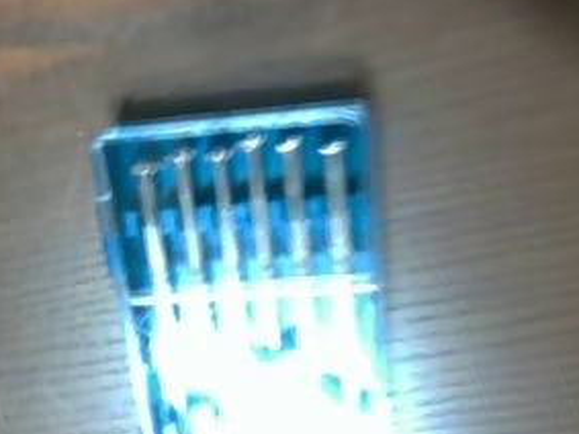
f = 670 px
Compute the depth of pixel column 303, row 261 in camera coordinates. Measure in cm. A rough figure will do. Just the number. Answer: 19
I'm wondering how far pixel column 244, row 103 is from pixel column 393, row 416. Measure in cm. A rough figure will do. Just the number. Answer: 10
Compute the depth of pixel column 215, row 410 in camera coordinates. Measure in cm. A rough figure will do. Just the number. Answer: 20
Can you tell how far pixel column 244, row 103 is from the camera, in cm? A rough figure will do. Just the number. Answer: 18
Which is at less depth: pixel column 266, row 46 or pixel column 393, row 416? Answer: pixel column 266, row 46
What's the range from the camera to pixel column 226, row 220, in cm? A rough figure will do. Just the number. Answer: 18
